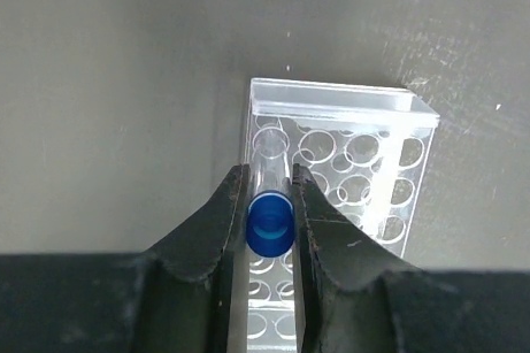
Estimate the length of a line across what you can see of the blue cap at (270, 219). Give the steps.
True size ≈ 1.8 cm
Edge pixels: (270, 191), (270, 256)
Size in pixels = 256 − 191 = 65 px
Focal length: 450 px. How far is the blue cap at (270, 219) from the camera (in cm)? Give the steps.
Distance from the camera = focal length × true size ÷ size in pixels = 450 × 1.8 ÷ 65 = 12.5 cm
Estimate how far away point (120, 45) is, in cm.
19.7
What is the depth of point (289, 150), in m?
0.18
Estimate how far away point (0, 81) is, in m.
0.20
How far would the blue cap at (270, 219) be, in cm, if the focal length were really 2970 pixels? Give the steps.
Distance from the camera = focal length × true size ÷ size in pixels = 2970 × 1.8 ÷ 65 = 82.2 cm
